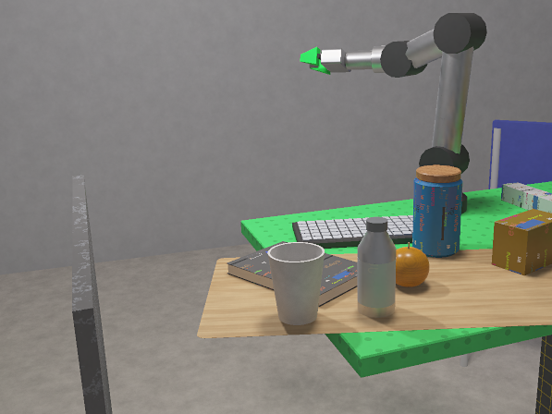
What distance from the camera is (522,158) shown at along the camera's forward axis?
231.8cm

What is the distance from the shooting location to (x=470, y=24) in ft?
3.827

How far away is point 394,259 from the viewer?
0.854 meters

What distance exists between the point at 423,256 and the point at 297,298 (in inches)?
8.94

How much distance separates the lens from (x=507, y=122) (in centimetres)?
231.3

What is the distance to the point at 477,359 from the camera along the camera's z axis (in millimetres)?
2285

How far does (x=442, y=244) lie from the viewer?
3.479 feet

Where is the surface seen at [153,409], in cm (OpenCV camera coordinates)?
(-40.5, 67.1, 208.8)

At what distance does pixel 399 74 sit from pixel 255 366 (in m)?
1.354

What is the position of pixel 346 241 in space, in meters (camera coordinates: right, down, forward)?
(0.130, 0.064, 1.136)

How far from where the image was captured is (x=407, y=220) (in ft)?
4.028

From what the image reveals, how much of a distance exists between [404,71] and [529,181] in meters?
1.218

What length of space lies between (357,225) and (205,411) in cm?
113.2

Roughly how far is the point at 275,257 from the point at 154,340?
70.88 inches

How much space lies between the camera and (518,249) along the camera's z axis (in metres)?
0.982

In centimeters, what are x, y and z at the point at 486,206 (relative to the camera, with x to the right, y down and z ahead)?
(47.0, -0.1, 135.7)

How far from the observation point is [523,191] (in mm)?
1324
